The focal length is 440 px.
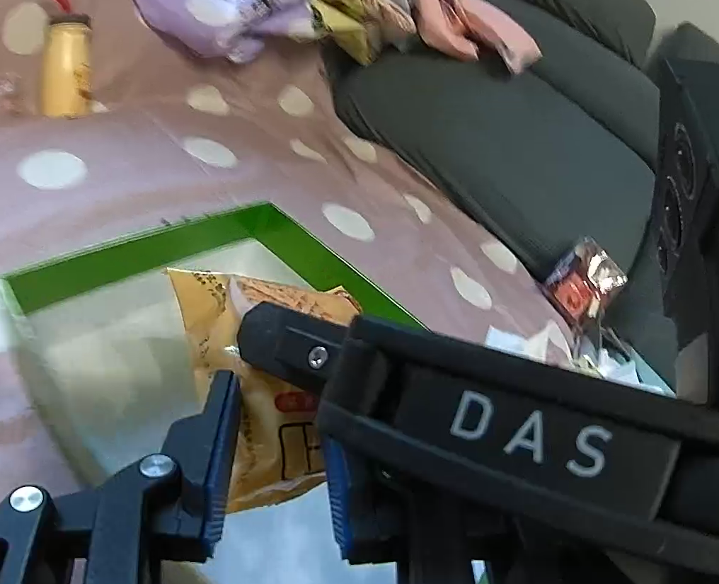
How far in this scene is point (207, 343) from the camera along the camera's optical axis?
118 millimetres

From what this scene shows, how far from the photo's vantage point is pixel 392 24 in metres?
0.68

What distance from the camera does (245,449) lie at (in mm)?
106

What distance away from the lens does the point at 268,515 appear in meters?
0.20

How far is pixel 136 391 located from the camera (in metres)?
0.22

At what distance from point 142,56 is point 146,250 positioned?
41.8 cm

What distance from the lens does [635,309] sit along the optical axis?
67.8cm

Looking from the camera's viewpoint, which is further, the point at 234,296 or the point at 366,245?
the point at 366,245

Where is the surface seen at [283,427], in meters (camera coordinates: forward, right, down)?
(0.109, -0.019, 0.036)

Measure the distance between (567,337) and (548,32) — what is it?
2.058 ft

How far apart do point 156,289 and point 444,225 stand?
48.4cm

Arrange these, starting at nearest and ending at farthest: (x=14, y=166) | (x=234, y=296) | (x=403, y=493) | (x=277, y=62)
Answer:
(x=403, y=493)
(x=234, y=296)
(x=14, y=166)
(x=277, y=62)

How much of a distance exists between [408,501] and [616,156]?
845mm

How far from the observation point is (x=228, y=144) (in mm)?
516

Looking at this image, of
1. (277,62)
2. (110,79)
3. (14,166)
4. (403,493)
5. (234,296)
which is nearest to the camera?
(403,493)

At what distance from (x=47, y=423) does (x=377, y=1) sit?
75.8 centimetres

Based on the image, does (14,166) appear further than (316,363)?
Yes

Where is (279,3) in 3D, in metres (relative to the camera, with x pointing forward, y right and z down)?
(0.522, -0.100, -0.417)

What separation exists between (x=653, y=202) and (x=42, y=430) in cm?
90.9

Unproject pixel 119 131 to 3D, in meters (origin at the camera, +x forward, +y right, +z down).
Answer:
(0.421, -0.271, -0.187)

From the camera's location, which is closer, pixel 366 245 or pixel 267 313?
pixel 267 313

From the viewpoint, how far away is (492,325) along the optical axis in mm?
495

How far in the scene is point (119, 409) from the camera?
208 millimetres
